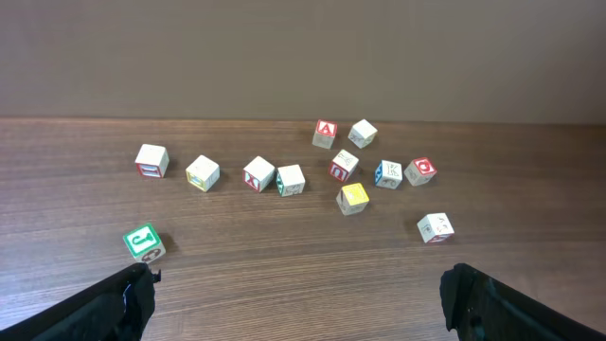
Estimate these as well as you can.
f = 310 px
If a crop mistakenly cut the green-faced cube near [143, 242] out of the photo, which half was kept, right or left?
right
If I put my fingers on the left side of the green-faced cube near [143, 242], from the camera's view, are they between the green-faced cube near [143, 242] and the loose cubes?
no
